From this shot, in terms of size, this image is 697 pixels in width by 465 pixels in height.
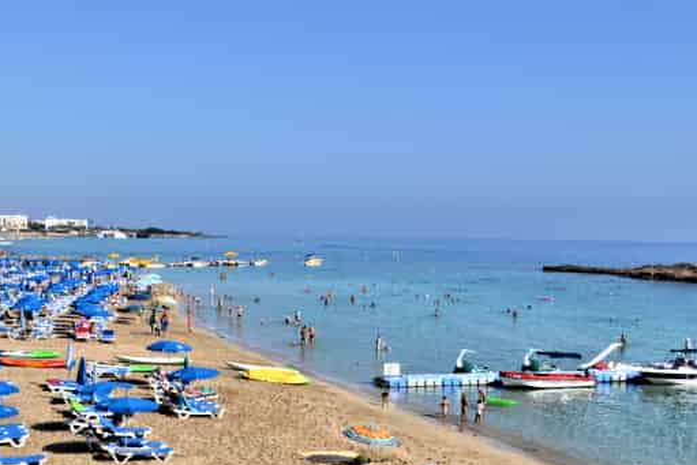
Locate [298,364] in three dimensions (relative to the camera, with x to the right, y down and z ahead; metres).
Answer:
(-2.28, 6.13, 39.52)

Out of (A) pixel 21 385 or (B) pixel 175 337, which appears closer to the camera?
(A) pixel 21 385

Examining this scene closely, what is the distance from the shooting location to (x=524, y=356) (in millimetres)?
43270

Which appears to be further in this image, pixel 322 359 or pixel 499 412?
pixel 322 359

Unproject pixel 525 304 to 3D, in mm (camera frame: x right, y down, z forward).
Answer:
(15805, 6480, 75279)

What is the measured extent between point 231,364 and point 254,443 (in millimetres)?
12728

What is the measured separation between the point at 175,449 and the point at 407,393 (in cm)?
1444

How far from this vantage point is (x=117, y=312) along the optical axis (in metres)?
54.0

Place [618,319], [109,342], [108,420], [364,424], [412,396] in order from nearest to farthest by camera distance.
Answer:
1. [108,420]
2. [364,424]
3. [412,396]
4. [109,342]
5. [618,319]

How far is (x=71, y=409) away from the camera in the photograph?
2158 centimetres

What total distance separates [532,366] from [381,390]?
21.5 ft

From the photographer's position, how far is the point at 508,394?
1309 inches

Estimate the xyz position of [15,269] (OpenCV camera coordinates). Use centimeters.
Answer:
(-2735, 327, 7407)

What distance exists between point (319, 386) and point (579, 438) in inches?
427

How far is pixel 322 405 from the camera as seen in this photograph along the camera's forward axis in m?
28.3

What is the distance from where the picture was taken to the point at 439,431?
26.4m

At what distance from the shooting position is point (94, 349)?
36186mm

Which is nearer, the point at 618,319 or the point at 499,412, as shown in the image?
the point at 499,412

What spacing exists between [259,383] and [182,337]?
14652mm

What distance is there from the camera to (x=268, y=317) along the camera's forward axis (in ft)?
196

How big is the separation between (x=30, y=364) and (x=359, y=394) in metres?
11.6

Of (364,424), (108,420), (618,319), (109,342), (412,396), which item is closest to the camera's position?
(108,420)

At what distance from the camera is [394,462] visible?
20.7m
